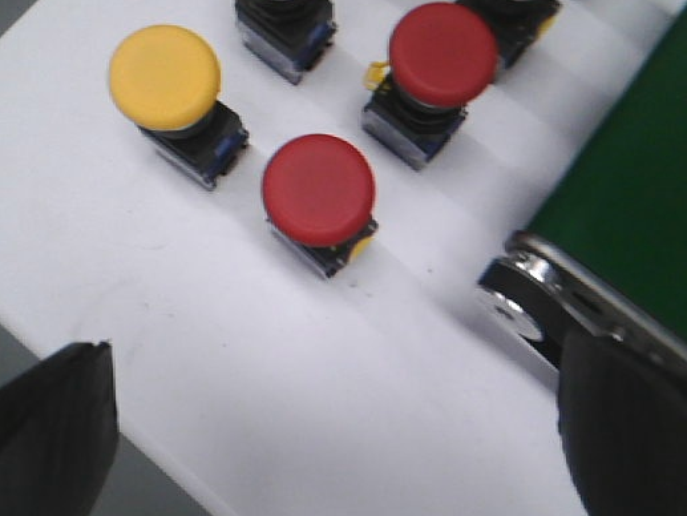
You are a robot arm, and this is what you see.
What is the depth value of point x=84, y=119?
11.6 inches
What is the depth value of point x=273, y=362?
10.9 inches
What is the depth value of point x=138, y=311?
11.0 inches
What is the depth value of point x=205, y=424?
10.7 inches
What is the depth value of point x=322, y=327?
11.0 inches
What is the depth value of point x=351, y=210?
8.4 inches
